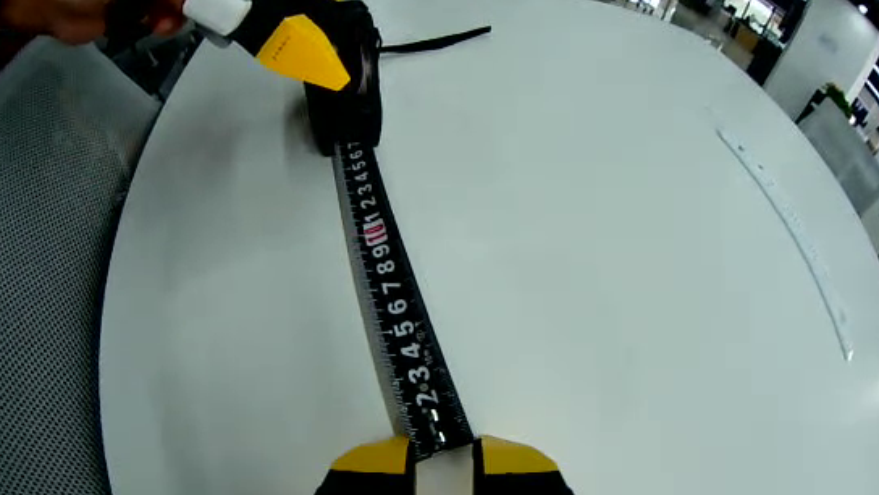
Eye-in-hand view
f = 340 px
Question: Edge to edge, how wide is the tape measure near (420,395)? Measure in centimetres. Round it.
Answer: About 3cm

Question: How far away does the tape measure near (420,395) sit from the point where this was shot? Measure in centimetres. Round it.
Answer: About 12cm

